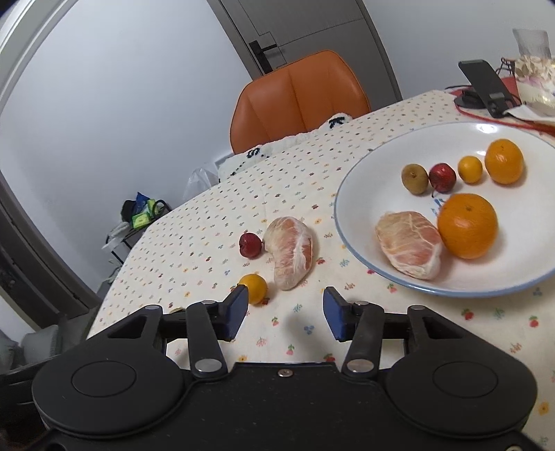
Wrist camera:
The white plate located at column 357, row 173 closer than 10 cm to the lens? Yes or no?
no
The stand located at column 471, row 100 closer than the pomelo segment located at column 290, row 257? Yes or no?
no
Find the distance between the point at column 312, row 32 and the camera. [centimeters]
126.5 cm
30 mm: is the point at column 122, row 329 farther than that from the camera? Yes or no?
yes
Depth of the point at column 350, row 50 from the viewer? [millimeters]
1338 mm
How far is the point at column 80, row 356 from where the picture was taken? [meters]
0.046 m
